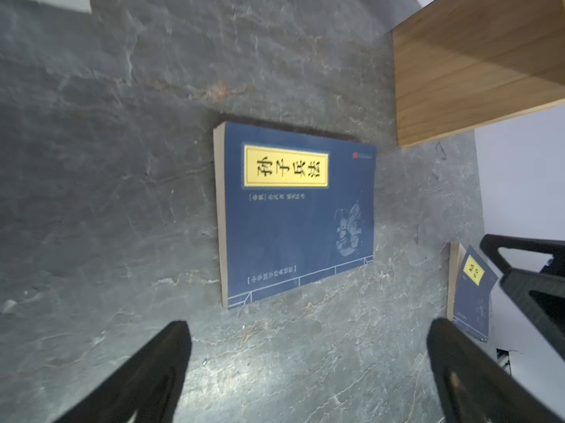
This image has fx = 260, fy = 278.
<question>how far is the book at (x=295, y=183) from the yellow label at (x=272, y=167) in real life
(A) 54mm
(B) 105mm
(C) 15mm
(D) 28mm</question>
<answer>(D)</answer>
<question>The book at (x=295, y=183) is how far from the camera?
(A) 142mm
(B) 85mm
(C) 239mm</question>
<answer>(C)</answer>
<question>Wider than 94mm? I mean the book at (x=295, y=183).
(A) No
(B) Yes</question>
<answer>(B)</answer>
